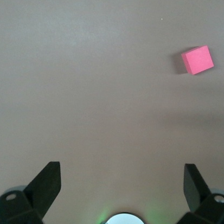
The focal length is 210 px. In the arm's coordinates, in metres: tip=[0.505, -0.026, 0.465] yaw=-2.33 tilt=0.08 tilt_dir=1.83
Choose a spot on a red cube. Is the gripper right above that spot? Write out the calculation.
Red cube: pixel (197, 59)
Going straight down, the gripper lands at: (138, 92)
Offset right in the picture: about 0.155 m
Offset up in the picture: about 0.095 m
Picture right, in the arm's axes = (cos(yaw), sin(yaw)) = (cos(-2.33), sin(-2.33)) = (-0.688, -0.725)
Picture up, in the arm's axes = (-sin(yaw), cos(yaw)) = (0.725, -0.688)
Move = offset right * picture right + offset up * picture up = 0.155 * (-0.688, -0.725) + 0.095 * (0.725, -0.688) = (-0.038, -0.178) m
Goal = tip + move = (0.505, -0.026) + (-0.038, -0.178) = (0.467, -0.204) m
Length of the move = sqrt((-0.038)^2 + (-0.178)^2) = 0.182 m
Lined up (within 0.02 m)? 0.182 >= 0.02, so no
